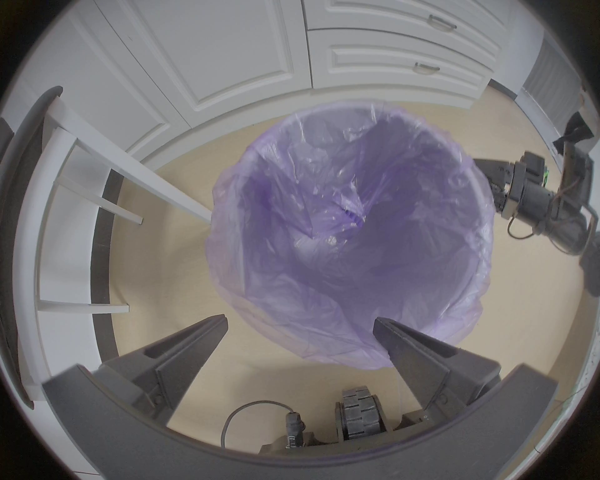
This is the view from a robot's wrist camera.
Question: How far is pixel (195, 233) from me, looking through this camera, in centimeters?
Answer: It's roughly 40 centimeters from the lens.

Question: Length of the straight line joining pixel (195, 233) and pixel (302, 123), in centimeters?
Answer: Around 41 centimeters.

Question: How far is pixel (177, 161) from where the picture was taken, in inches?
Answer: 19 inches from the camera.

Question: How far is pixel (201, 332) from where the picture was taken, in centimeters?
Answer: That's 7 centimeters.

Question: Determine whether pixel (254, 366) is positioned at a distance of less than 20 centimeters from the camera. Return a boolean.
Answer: false

